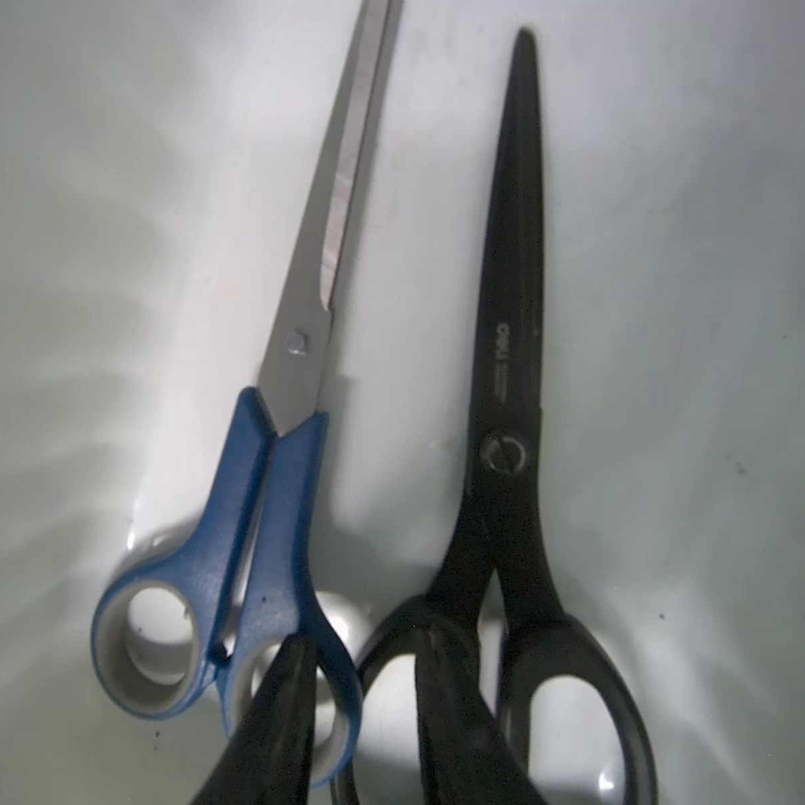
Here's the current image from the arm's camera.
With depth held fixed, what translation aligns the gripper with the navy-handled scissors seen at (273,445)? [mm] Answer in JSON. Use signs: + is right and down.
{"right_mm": -19, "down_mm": -34}

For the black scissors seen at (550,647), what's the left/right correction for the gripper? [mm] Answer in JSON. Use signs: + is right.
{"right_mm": 42}

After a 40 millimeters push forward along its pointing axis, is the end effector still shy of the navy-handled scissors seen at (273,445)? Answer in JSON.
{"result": false}

